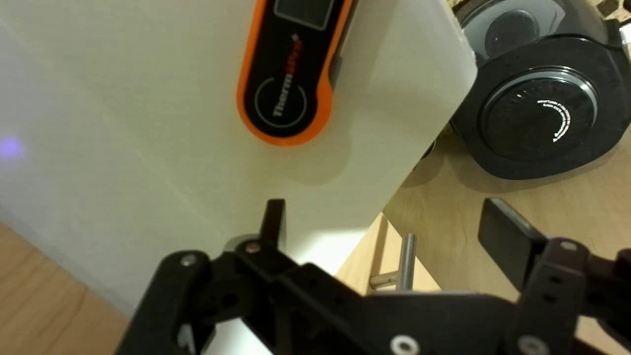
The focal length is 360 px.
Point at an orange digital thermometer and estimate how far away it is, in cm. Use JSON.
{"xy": [290, 68], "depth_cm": 14.5}
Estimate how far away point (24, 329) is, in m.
0.12
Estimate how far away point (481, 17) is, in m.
0.68
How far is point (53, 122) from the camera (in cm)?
15.9
